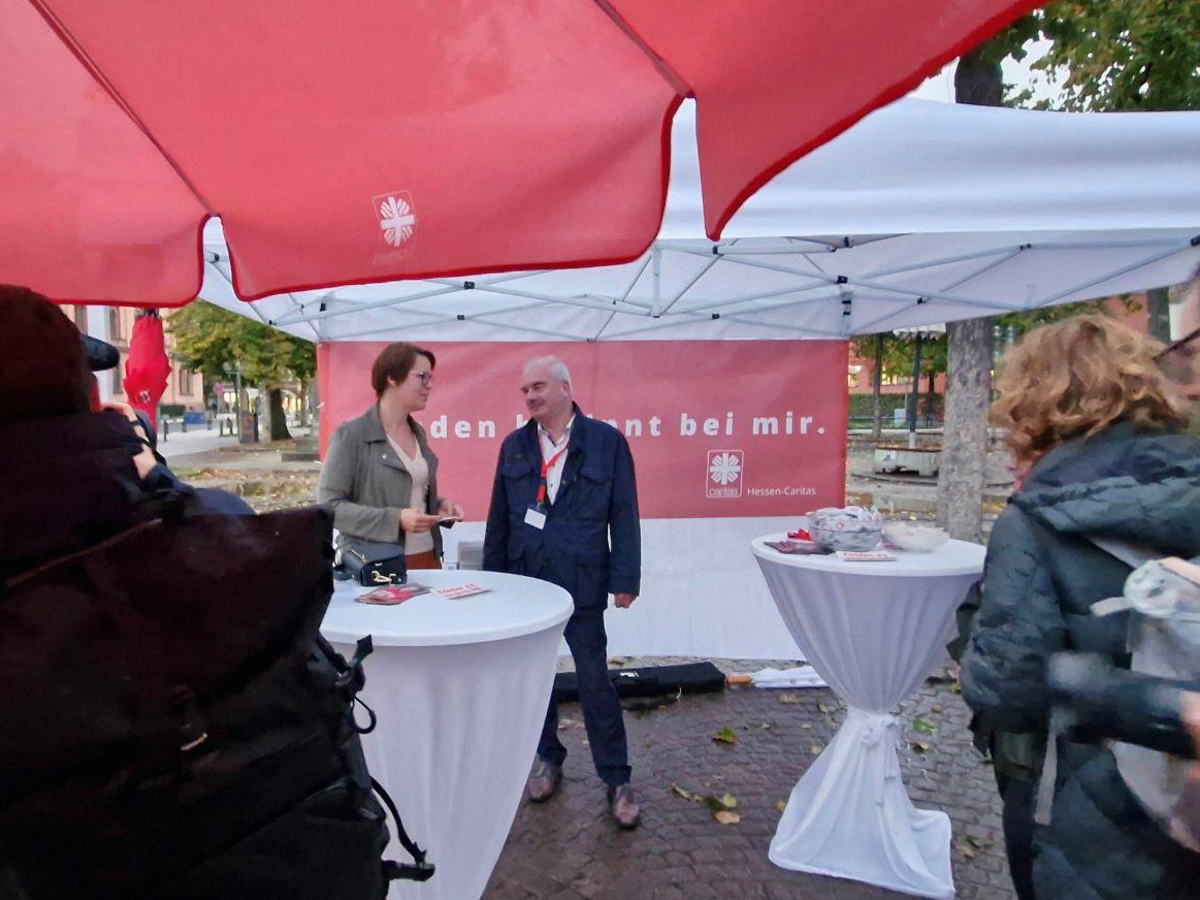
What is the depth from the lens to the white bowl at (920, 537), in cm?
311.9
